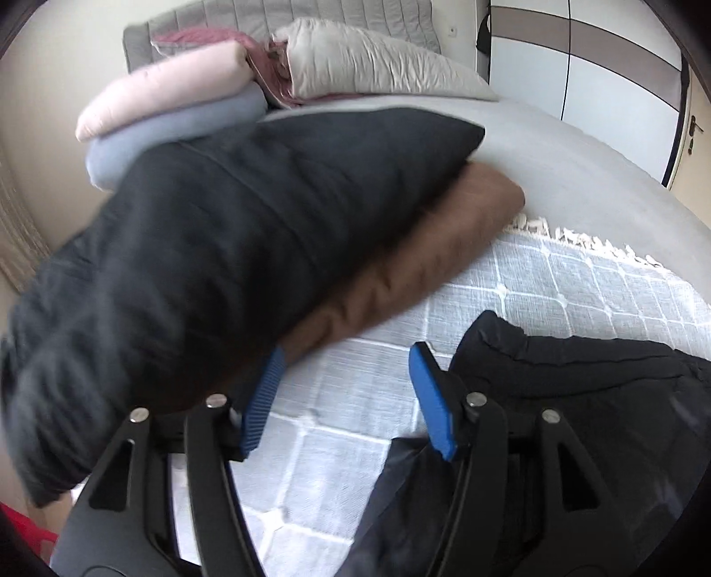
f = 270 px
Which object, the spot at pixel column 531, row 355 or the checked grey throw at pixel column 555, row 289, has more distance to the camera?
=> Probably the checked grey throw at pixel column 555, row 289.
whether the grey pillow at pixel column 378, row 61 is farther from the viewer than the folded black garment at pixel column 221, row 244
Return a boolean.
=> true
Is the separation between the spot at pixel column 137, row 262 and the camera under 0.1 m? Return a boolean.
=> false
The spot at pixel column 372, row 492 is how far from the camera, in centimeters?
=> It's roughly 12 cm from the lens.
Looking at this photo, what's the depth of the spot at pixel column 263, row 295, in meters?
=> It's roughly 0.15 m from the lens.
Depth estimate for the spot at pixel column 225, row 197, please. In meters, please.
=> Roughly 0.16 m from the viewpoint.
